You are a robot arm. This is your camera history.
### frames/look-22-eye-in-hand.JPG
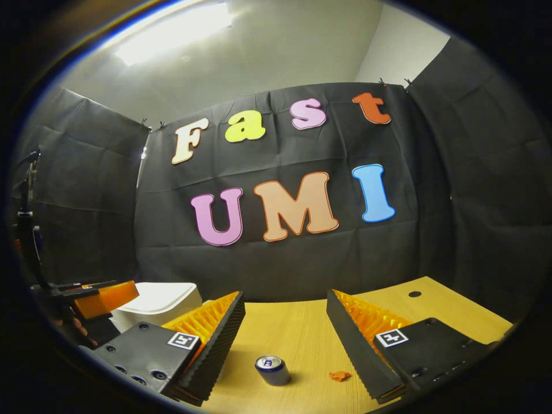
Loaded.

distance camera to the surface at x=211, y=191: 1.113 metres
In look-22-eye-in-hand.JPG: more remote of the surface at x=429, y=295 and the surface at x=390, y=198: the surface at x=390, y=198
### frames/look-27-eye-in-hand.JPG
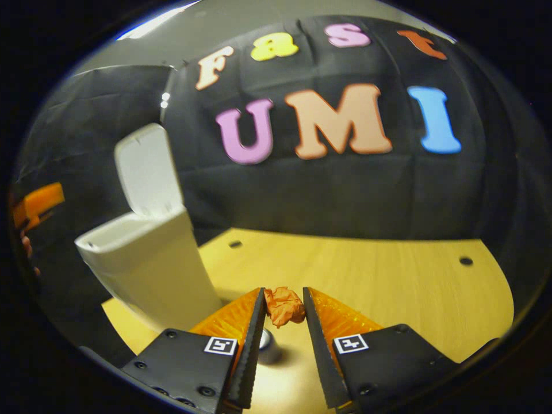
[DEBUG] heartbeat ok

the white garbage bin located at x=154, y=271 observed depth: 0.259 metres
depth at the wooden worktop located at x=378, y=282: 0.450 metres
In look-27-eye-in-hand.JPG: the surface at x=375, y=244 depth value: 0.678 metres
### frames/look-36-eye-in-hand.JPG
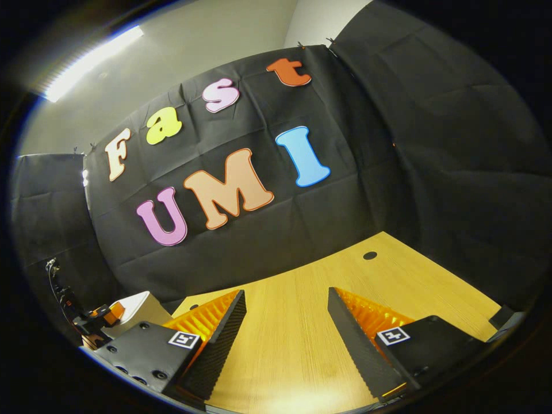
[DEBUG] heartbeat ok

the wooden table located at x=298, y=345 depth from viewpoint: 0.399 metres
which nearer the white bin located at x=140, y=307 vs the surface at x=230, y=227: the white bin located at x=140, y=307
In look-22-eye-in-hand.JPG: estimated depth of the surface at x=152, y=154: 1.284 metres
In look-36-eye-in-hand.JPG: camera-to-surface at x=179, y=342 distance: 0.057 metres
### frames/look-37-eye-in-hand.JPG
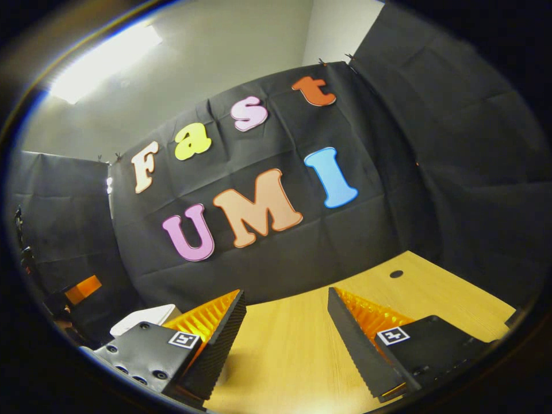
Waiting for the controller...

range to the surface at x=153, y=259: 1.047 metres
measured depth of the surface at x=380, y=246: 0.914 metres
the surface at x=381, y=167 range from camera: 0.957 metres
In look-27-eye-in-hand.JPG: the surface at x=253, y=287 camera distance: 0.523 metres
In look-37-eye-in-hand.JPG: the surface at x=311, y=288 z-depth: 0.939 metres
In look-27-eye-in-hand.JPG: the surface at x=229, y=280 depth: 0.568 metres
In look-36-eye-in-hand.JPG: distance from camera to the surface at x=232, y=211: 0.985 metres
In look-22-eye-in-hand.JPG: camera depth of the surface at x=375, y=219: 0.924 metres
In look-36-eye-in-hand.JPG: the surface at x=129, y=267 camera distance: 0.971 metres
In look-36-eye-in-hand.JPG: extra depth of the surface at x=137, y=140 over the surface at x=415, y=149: 0.190 metres
